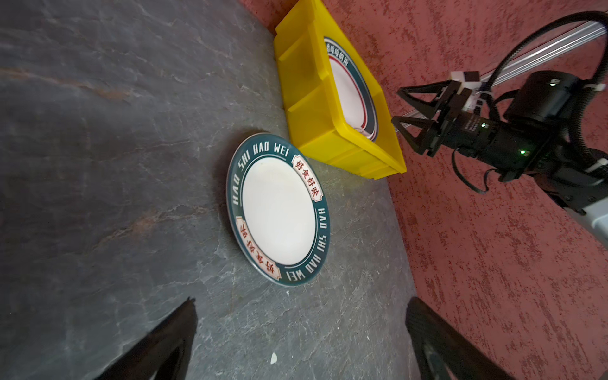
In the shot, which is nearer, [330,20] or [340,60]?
[330,20]

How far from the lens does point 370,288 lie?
0.422 m

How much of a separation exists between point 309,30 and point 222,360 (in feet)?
1.281

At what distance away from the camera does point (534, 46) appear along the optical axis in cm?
59.5

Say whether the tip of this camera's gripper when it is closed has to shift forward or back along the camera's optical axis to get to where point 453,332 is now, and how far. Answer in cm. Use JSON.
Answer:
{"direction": "back", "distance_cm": 2.3}

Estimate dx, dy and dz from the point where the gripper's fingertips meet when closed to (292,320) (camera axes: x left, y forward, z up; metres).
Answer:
(0.011, 0.152, -0.093)

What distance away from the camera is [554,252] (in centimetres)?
55.0

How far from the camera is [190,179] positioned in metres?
0.203

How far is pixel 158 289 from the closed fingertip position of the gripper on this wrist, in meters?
0.127

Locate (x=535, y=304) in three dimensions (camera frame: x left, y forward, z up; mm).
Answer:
(-612, 558, -286)

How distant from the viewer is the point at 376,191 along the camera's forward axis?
25.13 inches

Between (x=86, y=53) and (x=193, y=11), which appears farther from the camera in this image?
(x=193, y=11)

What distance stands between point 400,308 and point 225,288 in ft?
1.563

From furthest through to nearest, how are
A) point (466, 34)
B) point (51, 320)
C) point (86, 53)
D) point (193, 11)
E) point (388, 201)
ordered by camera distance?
point (388, 201)
point (466, 34)
point (193, 11)
point (86, 53)
point (51, 320)

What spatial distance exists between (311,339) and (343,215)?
213mm

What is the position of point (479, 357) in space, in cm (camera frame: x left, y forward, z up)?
(-5.3, 6.3, -4.7)

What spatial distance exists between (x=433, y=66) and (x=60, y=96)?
75.1cm

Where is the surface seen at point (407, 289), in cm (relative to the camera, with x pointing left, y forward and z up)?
(-29.1, 59.0, -26.2)

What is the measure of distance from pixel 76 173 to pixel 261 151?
6.61 inches

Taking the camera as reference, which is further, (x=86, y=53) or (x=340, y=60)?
(x=340, y=60)

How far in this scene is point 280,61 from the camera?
38.4cm

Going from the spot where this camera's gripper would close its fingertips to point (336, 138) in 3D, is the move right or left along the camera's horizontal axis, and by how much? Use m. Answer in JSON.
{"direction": "right", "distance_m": 0.052}

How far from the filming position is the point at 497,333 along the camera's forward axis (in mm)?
594

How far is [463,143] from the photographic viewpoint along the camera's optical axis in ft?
1.095

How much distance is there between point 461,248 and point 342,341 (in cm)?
57.5

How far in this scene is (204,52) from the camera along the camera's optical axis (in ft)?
0.863

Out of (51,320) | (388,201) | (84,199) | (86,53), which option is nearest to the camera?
(51,320)
